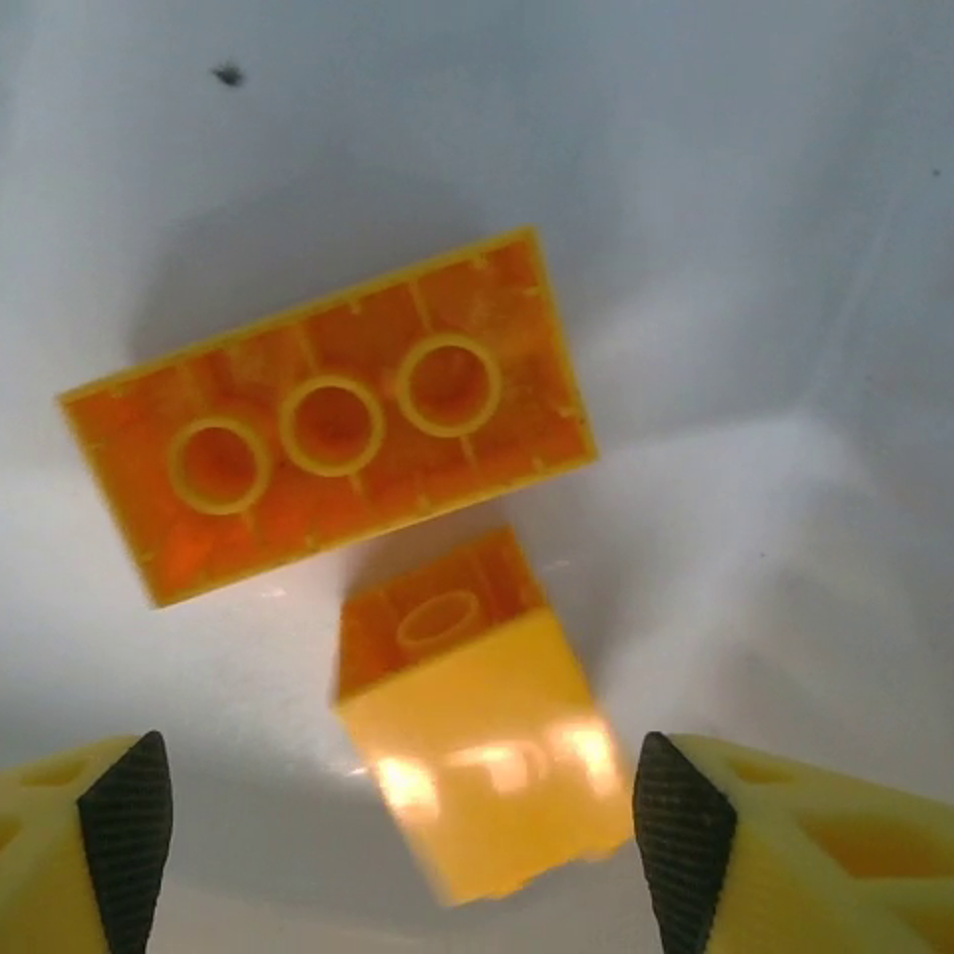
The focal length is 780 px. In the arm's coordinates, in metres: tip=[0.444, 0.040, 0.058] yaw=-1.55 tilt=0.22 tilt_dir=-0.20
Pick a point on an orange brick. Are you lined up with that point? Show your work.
Orange brick: pixel (408, 398)
Spot straight below the gripper: (397, 729)
Gap right in the picture ≈ 0.002 m
Gap up in the picture ≈ 0.043 m
Picture right, in the arm's axes = (cos(yaw), sin(yaw)) = (cos(-1.55), sin(-1.55)) = (0.021, -1.000)
Picture up, in the arm's axes = (-sin(yaw), cos(yaw)) = (1.000, 0.021)
Move = gap right × picture right + gap up × picture up = 0.002 × (0.021, -1.000) + 0.043 × (1.000, 0.021) = (0.043, -0.001) m
Goal = tip + move = (0.444, 0.040) + (0.043, -0.001) = (0.487, 0.039) m
Distance to move = √(0.043² + (-0.001)²) = 0.043 m
Lined up (within 0.02 m)? 0.043 ≥ 0.02, so no
